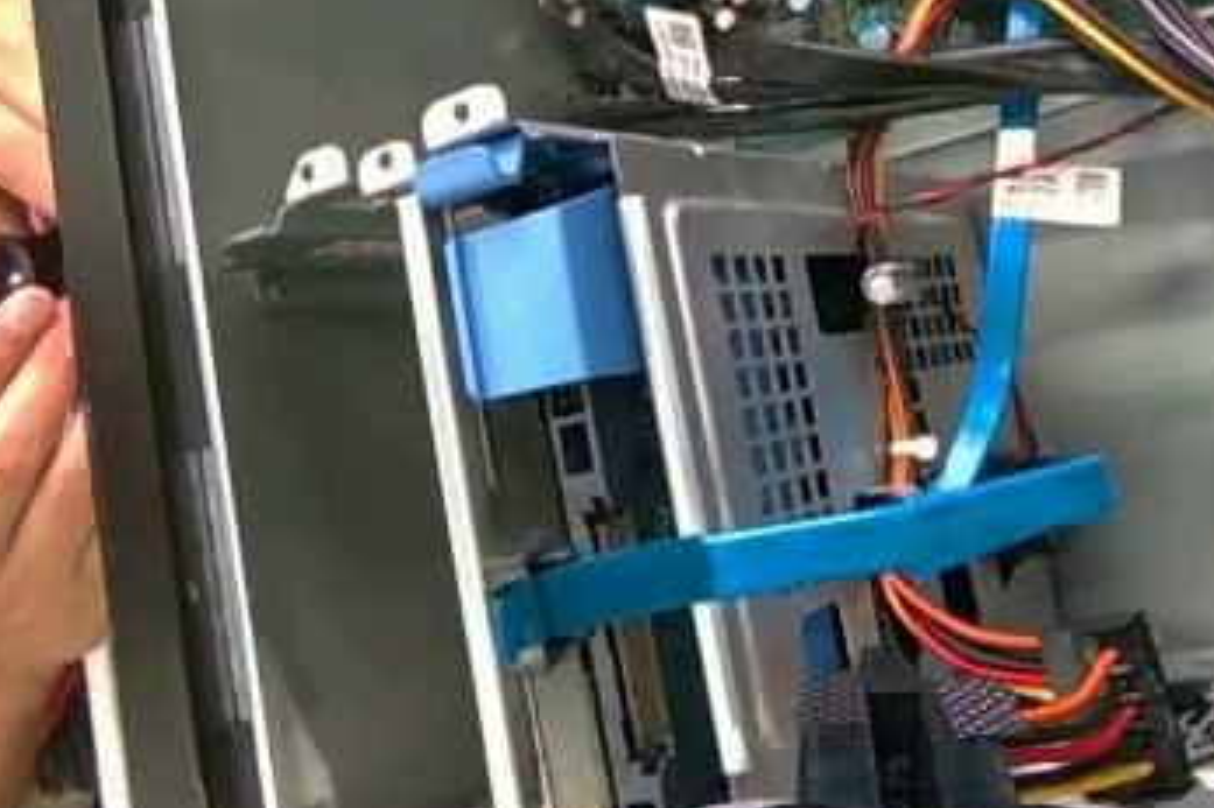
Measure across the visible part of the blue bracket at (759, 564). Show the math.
Real size ≈ 9.5 cm
Opposite edges: (496, 618), (1113, 493)
Apparent size = sqrt((1113 - 496)^2 + (618 - 493)^2) = 630 px
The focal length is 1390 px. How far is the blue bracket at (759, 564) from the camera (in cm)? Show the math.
Distance = focal length * real size / apparent size = 1390 * 9.5 / 630 = 21.0 cm
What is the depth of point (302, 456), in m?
0.272
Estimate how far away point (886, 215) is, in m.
0.281
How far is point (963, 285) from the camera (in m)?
0.311
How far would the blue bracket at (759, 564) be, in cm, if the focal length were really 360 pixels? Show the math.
Distance = focal length * real size / apparent size = 360 * 9.5 / 630 = 5.4 cm
